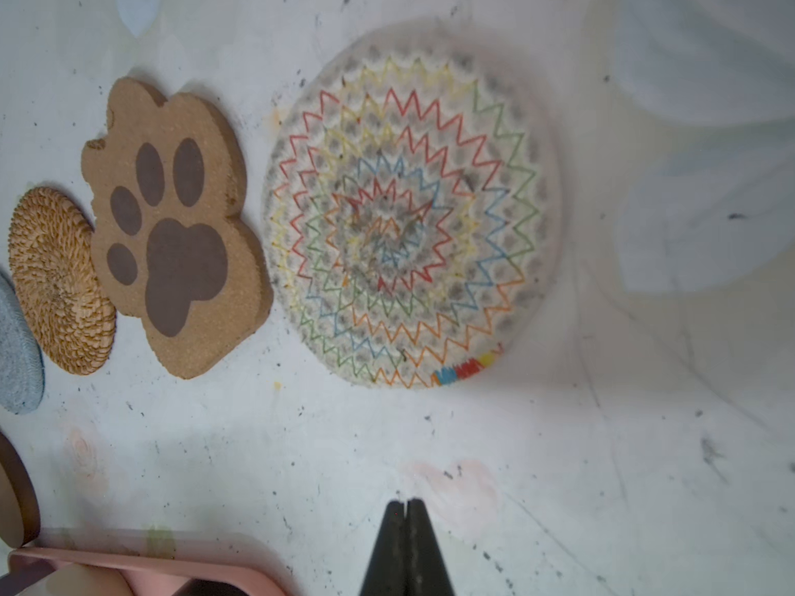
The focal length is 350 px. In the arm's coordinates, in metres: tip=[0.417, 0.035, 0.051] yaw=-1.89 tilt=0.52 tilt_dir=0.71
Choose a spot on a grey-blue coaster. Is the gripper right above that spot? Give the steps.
Grey-blue coaster: pixel (4, 345)
Where the gripper would land: (444, 448)
Offset right in the image: about -0.340 m
Offset up in the image: about 0.002 m
Image right, in the arm's axes = (cos(yaw), sin(yaw)) = (cos(-1.89), sin(-1.89)) = (-0.314, -0.949)
Image up, in the arm's axes = (-sin(yaw), cos(yaw)) = (0.949, -0.314)
Move = offset right * image right + offset up * image up = -0.340 * (-0.314, -0.949) + 0.002 * (0.949, -0.314) = (0.109, 0.322) m
New position = tip + move = (0.417, 0.035) + (0.109, 0.322) = (0.526, 0.357) m
Distance to move = sqrt(0.109^2 + 0.322^2) = 0.340 m
Lined up (within 0.02 m)? 0.340 >= 0.02, so no
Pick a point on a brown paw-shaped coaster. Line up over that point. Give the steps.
Brown paw-shaped coaster: pixel (175, 248)
Where the gripper would land: (444, 448)
Offset right in the image: about -0.126 m
Offset up in the image: about 0.068 m
Image right, in the arm's axes = (cos(yaw), sin(yaw)) = (cos(-1.89), sin(-1.89)) = (-0.314, -0.949)
Image up, in the arm's axes = (-sin(yaw), cos(yaw)) = (0.949, -0.314)
Move = offset right * image right + offset up * image up = -0.126 * (-0.314, -0.949) + 0.068 * (0.949, -0.314) = (0.104, 0.098) m
New position = tip + move = (0.417, 0.035) + (0.104, 0.098) = (0.521, 0.133) m
Distance to move = sqrt(0.104^2 + 0.098^2) = 0.143 m
Lined up already (within 0.02 m)? 0.143 >= 0.02, so no
